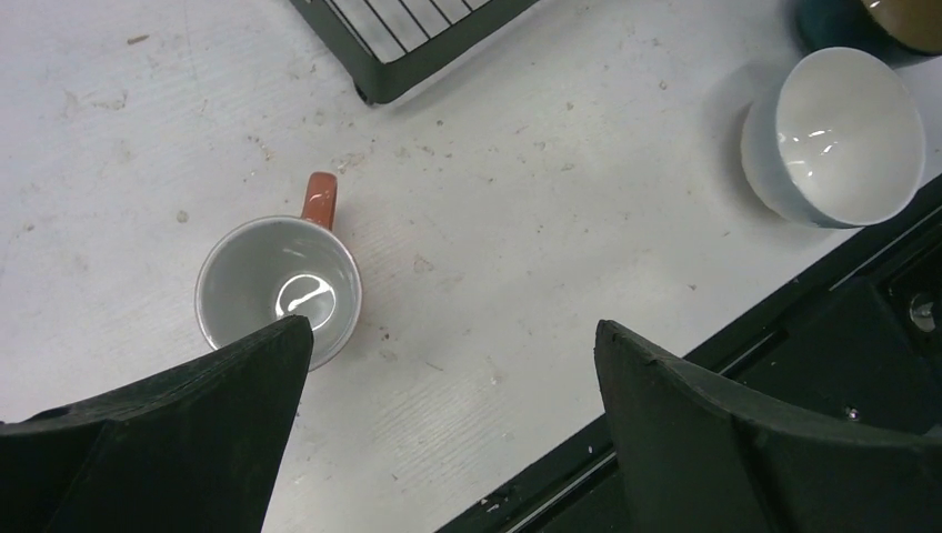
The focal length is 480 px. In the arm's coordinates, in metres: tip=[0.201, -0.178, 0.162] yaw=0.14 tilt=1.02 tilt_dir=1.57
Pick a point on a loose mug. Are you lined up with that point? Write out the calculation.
Loose mug: at (278, 289)
Spot straight below the gripper: (406, 327)
Error right in the picture: about -0.066 m
Error up in the picture: about 0.017 m
Picture right, in the arm's axes = (cos(yaw), sin(yaw)) = (cos(0.14), sin(0.14)) = (0.990, 0.140)
Picture up, in the arm's axes = (-sin(yaw), cos(yaw)) = (-0.140, 0.990)
Move = error right * picture right + error up * picture up = -0.066 * (0.990, 0.140) + 0.017 * (-0.140, 0.990) = (-0.068, 0.008) m
Goal = tip + move = (0.201, -0.178) + (-0.068, 0.008) = (0.133, -0.170) m
Distance to move = sqrt((-0.068)^2 + 0.008^2) = 0.068 m
Lined up (within 0.02 m)? 0.068 >= 0.02, so no
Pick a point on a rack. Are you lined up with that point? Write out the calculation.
Rack: at (382, 78)
Spot straight below the gripper: (406, 327)
Error right in the picture: about -0.021 m
Error up in the picture: about 0.132 m
Picture right, in the arm's axes = (cos(yaw), sin(yaw)) = (cos(0.14), sin(0.14)) = (0.990, 0.140)
Picture up, in the arm's axes = (-sin(yaw), cos(yaw)) = (-0.140, 0.990)
Move = error right * picture right + error up * picture up = -0.021 * (0.990, 0.140) + 0.132 * (-0.140, 0.990) = (-0.039, 0.128) m
Goal = tip + move = (0.201, -0.178) + (-0.039, 0.128) = (0.162, -0.050) m
Distance to move = sqrt((-0.039)^2 + 0.128^2) = 0.134 m
Lined up (within 0.02 m)? 0.134 >= 0.02, so no
